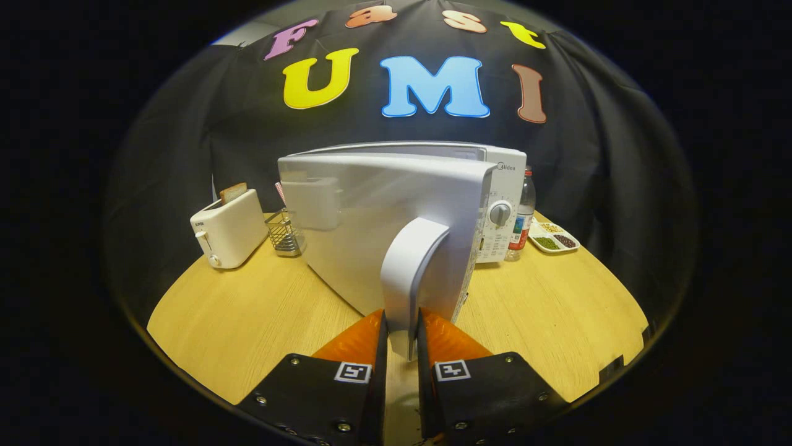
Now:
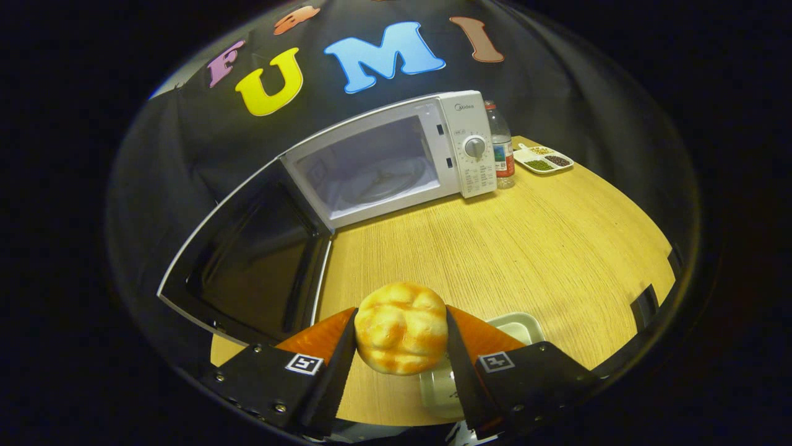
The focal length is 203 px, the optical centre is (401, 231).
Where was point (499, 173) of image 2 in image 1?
[510, 245]
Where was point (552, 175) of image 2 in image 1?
[557, 255]
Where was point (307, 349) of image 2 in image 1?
on the gripper
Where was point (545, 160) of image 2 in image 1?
[553, 238]
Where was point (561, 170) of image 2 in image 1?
[566, 251]
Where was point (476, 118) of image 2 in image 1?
[512, 182]
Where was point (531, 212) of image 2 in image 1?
[531, 290]
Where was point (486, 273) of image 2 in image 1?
hidden
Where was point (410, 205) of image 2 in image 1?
hidden
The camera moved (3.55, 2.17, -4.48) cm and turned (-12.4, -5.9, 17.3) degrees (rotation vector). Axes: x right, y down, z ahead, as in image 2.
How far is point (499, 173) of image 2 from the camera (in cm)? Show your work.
Match in image 1: (510, 245)
Lens distortion: too large to triangulate
Depth ~ 39.0 cm
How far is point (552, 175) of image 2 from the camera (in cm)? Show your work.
Match in image 1: (557, 255)
Lens distortion: too large to triangulate
Depth ~ 38.9 cm
